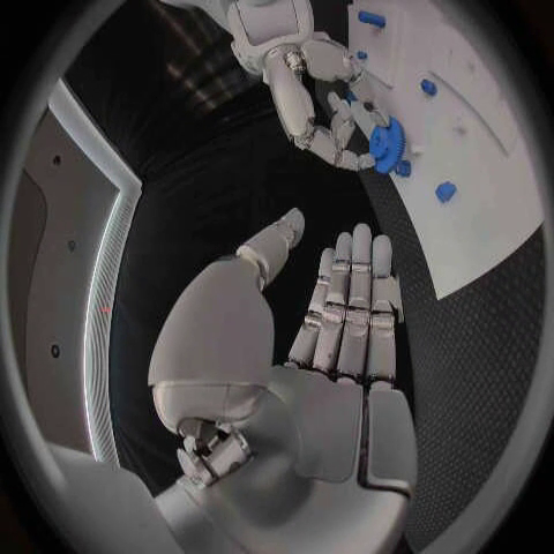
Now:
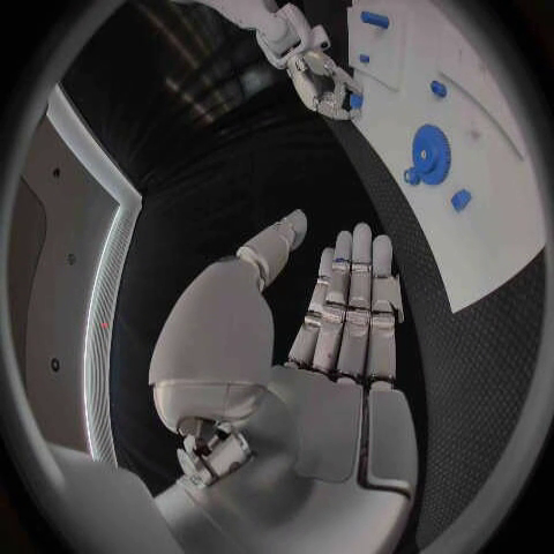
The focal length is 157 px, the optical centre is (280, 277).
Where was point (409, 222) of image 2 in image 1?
[400, 214]
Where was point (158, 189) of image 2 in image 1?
[158, 176]
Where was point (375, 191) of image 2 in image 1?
[371, 184]
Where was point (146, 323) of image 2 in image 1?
[145, 308]
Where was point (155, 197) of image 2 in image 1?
[155, 184]
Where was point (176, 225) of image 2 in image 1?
[176, 212]
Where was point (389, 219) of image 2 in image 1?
[383, 212]
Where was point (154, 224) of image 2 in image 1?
[154, 211]
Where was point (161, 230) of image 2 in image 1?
[161, 216]
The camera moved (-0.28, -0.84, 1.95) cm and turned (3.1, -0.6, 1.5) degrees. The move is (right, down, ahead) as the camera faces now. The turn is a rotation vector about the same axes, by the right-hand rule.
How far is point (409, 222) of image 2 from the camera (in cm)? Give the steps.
Match in image 1: (400, 214)
Lens distortion: too large to triangulate
Depth by eye: about 20.9 cm
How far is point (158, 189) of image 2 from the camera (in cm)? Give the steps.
Match in image 1: (158, 176)
Lens distortion: too large to triangulate
Depth by eye: about 120.0 cm
